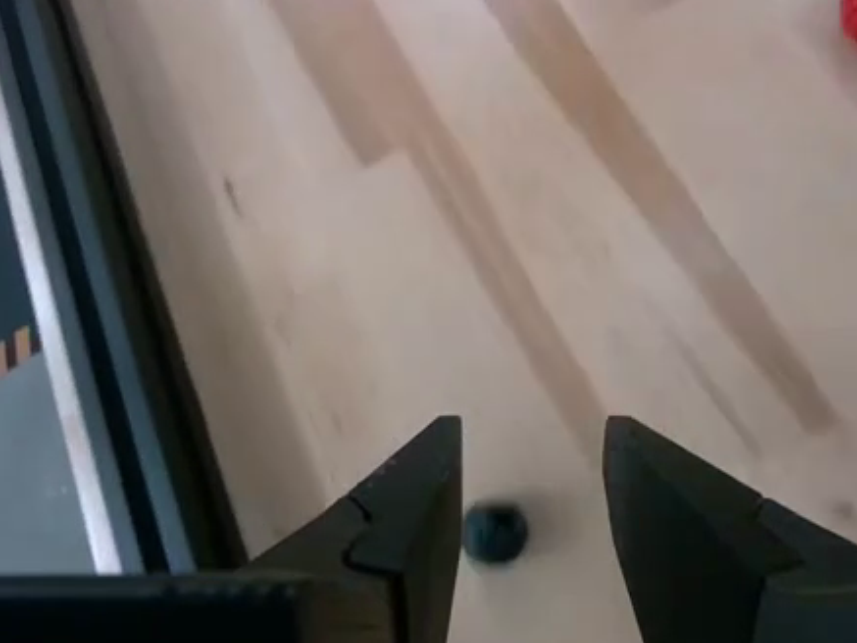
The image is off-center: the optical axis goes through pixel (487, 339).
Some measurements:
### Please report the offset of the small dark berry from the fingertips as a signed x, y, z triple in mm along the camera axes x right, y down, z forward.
(-8, 23, 28)

